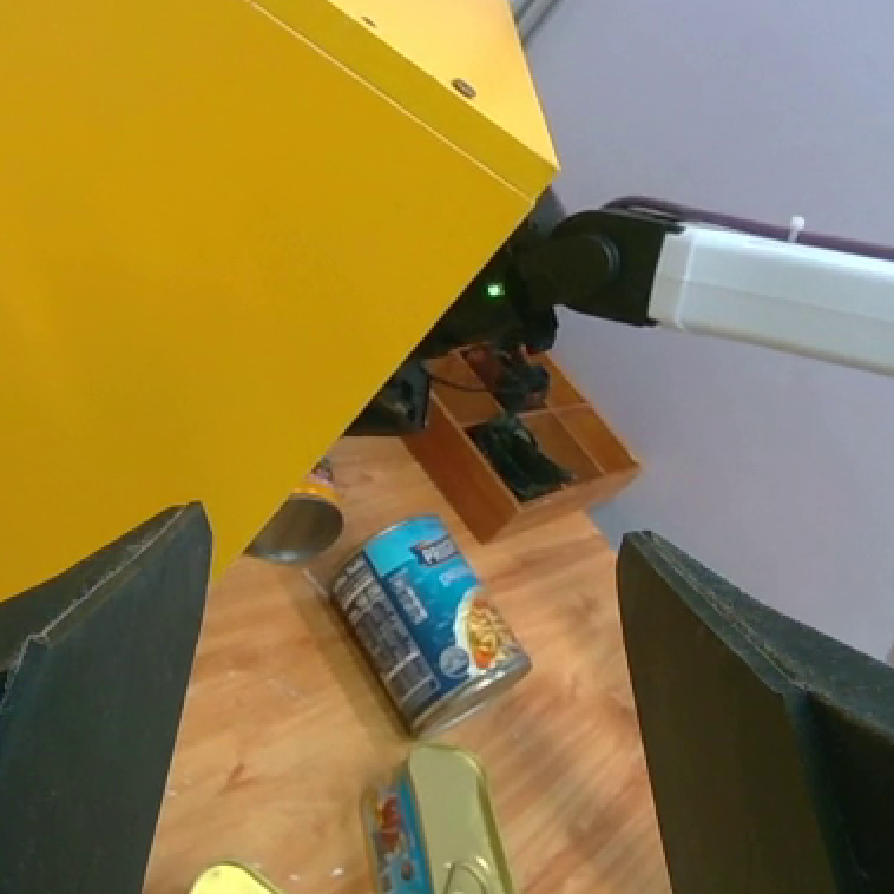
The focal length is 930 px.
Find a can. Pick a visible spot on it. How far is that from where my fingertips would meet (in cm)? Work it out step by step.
Where the fingertips would meet: at (410, 540), depth: about 14.9 cm
Can: at (409, 595), depth: about 54.9 cm
Forward = object depth - fingertip depth = 54.9 - 14.9 = 40.0 cm
Right of the fingertips: about -0.3 cm
Down from the fingertips: about 8.2 cm
Distance = sqrt(forward^2 + right^2 + down^2) = sqrt(40.0^2 + (-0.3)^2 + 8.2^2) = 40.8 cm
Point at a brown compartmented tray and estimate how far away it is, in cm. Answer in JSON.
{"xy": [567, 423], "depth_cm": 96.2}
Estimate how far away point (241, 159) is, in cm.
26.6
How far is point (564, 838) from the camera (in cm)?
58.8
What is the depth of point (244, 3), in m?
0.241
